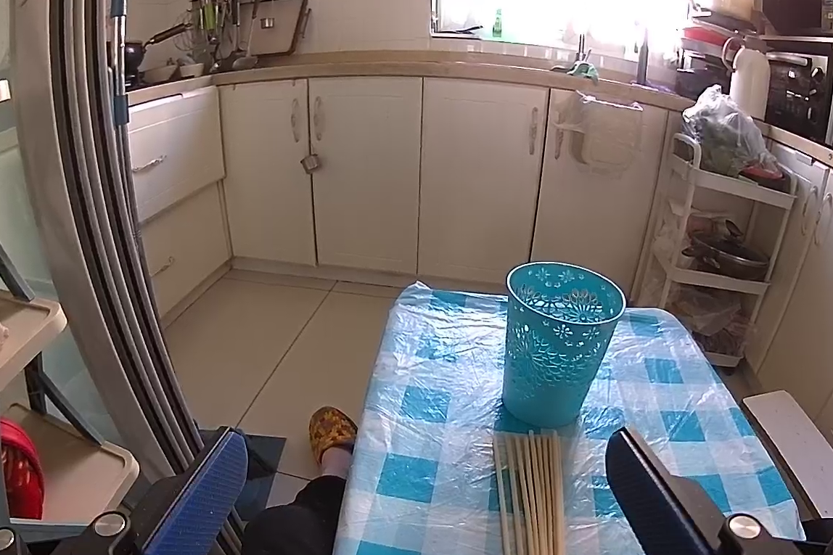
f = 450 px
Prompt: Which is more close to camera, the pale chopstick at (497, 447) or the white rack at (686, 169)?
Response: pale chopstick

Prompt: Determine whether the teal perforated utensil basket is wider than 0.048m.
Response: yes

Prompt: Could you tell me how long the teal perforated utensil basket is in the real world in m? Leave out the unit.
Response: 0.190

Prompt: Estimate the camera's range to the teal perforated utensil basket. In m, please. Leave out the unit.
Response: 0.414

